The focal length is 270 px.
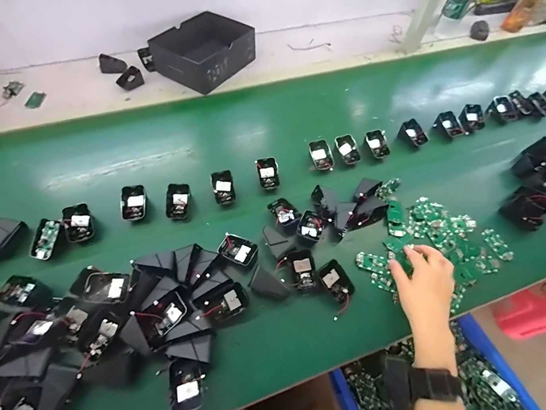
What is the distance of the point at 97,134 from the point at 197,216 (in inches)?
14.93

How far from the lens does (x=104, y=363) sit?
38.5 cm

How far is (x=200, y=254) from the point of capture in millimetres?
460

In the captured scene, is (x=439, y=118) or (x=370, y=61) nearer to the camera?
(x=439, y=118)

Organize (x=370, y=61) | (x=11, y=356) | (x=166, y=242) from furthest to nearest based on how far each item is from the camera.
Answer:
1. (x=370, y=61)
2. (x=166, y=242)
3. (x=11, y=356)

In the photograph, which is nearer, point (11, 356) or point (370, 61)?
point (11, 356)

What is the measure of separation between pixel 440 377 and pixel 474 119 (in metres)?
0.641

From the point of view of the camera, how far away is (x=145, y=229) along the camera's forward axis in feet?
1.760

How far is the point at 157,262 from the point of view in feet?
1.447

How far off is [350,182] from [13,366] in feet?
2.108

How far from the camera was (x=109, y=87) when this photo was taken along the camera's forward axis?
2.446 feet

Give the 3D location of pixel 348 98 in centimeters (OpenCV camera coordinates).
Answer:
(21.2, -30.0, 75.9)

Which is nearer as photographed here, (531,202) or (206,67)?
(531,202)

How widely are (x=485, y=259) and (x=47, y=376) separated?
2.382 ft

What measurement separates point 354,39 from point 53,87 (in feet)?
3.117

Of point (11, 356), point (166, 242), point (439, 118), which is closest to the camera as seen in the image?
point (11, 356)

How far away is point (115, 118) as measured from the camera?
2.197 ft

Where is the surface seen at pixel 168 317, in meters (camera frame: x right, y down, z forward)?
(-0.166, 0.177, 0.426)

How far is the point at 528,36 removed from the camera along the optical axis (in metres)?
0.978

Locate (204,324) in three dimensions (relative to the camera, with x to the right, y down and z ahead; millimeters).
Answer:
(-102, 176, 399)

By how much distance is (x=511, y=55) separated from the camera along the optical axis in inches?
40.57

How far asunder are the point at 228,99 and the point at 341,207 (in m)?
0.452

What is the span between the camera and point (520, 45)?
3.299 ft
